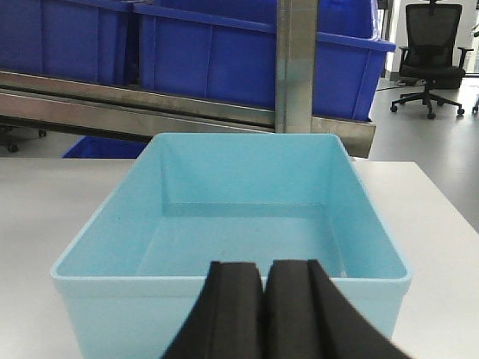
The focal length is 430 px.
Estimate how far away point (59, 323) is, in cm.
38.0
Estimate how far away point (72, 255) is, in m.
0.31
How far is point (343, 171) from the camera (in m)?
0.49
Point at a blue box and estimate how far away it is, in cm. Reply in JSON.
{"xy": [260, 198], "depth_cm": 57.3}
